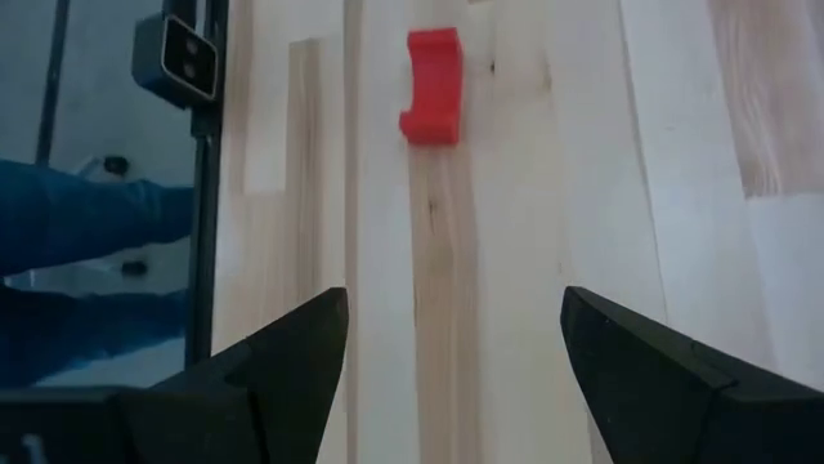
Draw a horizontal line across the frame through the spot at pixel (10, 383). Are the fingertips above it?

yes

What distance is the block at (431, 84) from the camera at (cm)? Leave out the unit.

25.1

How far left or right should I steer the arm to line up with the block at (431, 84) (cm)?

left 0.2

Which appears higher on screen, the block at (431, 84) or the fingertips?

the block at (431, 84)

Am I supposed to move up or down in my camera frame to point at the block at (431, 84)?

up

